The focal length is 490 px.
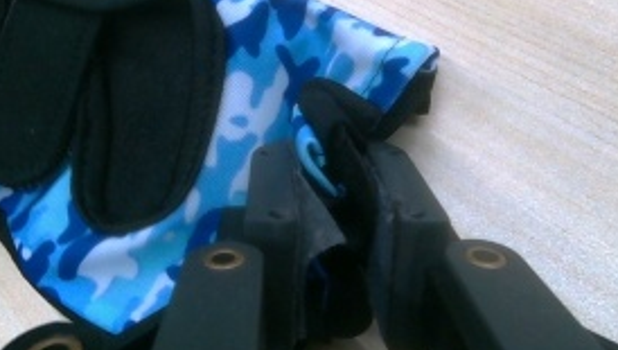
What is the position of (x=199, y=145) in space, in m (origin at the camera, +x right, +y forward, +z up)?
(-0.020, 0.090, 0.006)

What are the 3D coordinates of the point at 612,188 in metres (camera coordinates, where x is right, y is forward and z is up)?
(0.063, 0.105, -0.003)

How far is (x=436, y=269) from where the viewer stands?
69 mm

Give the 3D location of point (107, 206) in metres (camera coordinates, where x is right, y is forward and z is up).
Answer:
(-0.041, 0.098, -0.006)

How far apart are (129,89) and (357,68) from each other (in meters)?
0.044

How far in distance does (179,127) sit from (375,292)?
0.150 ft

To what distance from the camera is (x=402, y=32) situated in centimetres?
13.1

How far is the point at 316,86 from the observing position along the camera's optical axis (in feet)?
0.306

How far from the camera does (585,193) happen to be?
0.347 feet

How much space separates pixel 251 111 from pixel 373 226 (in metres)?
0.033

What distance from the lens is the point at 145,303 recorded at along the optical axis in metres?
0.089

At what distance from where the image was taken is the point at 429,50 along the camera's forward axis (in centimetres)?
9.1

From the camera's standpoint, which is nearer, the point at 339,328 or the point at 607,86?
the point at 339,328

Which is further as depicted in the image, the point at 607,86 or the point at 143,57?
the point at 607,86

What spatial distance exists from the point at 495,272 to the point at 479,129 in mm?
57

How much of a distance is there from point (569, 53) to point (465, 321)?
3.40 inches

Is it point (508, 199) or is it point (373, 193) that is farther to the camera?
point (508, 199)

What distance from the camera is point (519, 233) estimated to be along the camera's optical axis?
0.346 feet

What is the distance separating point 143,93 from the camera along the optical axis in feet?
0.303

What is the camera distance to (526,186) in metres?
0.109
